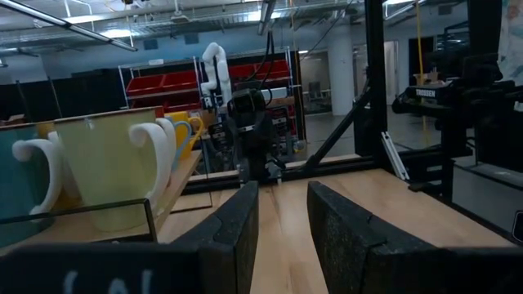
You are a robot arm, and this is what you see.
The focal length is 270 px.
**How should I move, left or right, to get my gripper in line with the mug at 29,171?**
Left.

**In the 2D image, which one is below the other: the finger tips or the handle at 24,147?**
The finger tips.

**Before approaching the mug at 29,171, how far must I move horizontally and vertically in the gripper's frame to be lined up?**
Left: 26.4 centimeters; down: 6.3 centimeters.

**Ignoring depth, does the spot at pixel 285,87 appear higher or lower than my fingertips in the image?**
Higher.

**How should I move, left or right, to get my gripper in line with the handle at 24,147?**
Left.

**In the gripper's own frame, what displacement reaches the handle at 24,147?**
Left: 26.1 centimeters; down: 3.6 centimeters; forward: 16.2 centimeters.

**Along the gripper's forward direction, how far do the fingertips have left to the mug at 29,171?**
16.2 centimeters.

